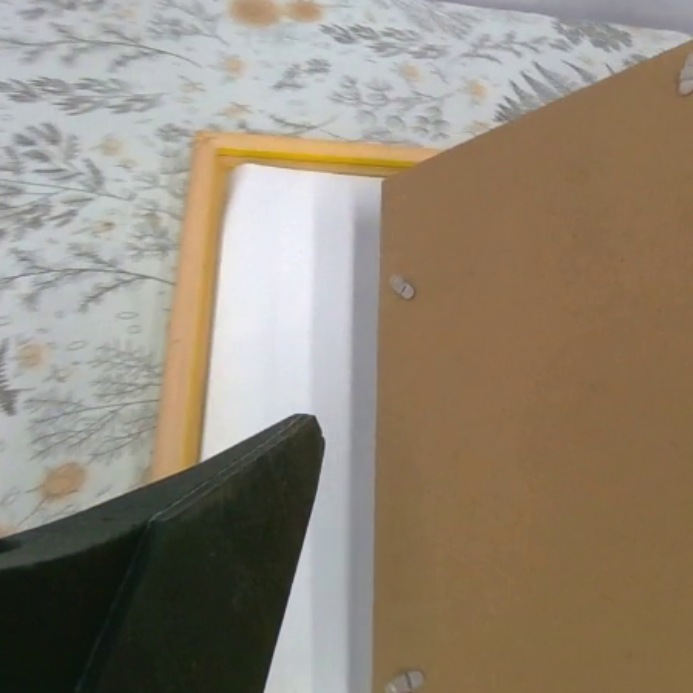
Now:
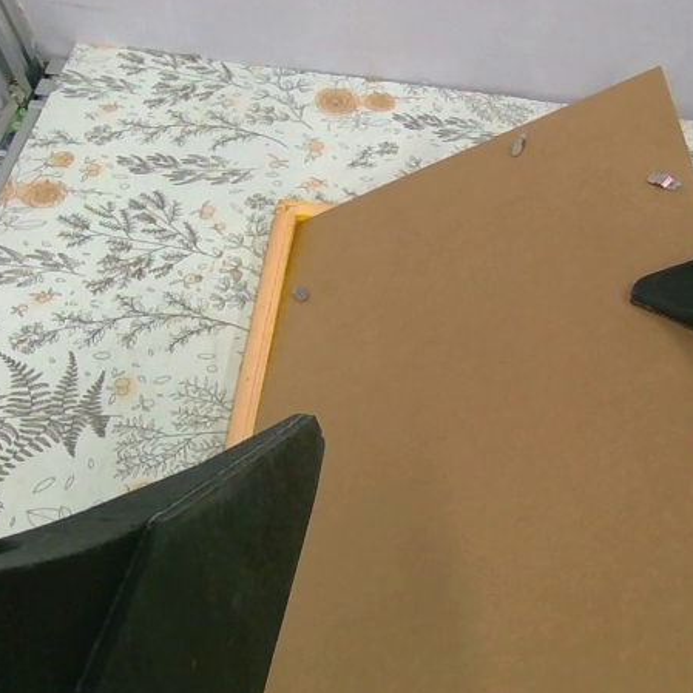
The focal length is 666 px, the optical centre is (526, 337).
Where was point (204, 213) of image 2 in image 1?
[108, 148]
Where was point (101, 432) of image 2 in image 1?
[9, 410]
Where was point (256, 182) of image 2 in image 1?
[167, 110]
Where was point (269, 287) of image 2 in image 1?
[194, 234]
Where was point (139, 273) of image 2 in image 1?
[36, 223]
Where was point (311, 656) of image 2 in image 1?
hidden
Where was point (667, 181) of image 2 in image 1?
moved
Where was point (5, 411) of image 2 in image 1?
out of view
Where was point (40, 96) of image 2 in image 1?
out of view
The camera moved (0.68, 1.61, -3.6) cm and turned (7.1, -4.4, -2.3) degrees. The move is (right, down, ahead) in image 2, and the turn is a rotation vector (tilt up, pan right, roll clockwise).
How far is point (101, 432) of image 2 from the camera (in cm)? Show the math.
Same point in image 1: (9, 410)
Lens distortion: too large to triangulate
Depth by eye ≈ 42.0 cm
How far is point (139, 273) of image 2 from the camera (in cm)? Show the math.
Same point in image 1: (36, 223)
Lens distortion: too large to triangulate
Depth by eye ≈ 48.8 cm
